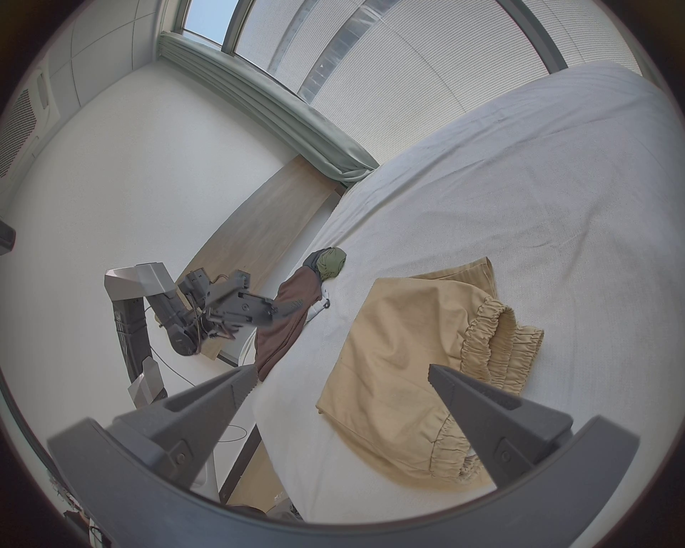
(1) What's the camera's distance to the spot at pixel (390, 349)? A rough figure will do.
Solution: 0.21 m
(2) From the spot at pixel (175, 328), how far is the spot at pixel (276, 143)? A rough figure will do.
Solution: 1.47 m
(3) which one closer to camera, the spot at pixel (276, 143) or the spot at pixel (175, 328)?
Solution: The spot at pixel (175, 328)
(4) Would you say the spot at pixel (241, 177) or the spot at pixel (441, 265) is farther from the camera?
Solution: The spot at pixel (241, 177)
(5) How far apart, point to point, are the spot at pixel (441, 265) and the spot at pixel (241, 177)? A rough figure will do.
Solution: 1.30 m
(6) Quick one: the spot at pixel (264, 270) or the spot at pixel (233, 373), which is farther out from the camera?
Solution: The spot at pixel (264, 270)
